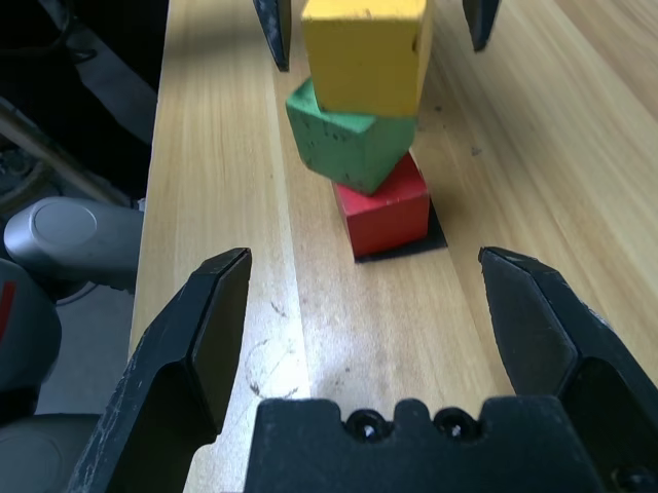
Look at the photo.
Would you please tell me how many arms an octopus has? Eight arms
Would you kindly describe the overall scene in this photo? Three blocks, yellow, green and red, are stacked on a light wooden surface, with a black patch beneath the bottom one. Dark gripper fingers reach in from the lower edge, and two more dark tips are visible near the top. Grey, rounded equipment can be seen off to the left.
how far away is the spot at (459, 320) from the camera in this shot It's roughly 178 mm from the lens.
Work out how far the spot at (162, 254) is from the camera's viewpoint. That's 228 mm.
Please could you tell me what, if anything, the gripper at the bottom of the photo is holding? It isn't holding anything, as its fingers are open with an empty space between them.
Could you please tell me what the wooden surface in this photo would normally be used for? It would normally be used as a work surface for placing things on.
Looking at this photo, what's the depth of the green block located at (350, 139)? Roughly 147 mm from the viewpoint.
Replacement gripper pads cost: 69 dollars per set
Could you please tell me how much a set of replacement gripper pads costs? A set of replacement gripper pads costs 69 dollars.
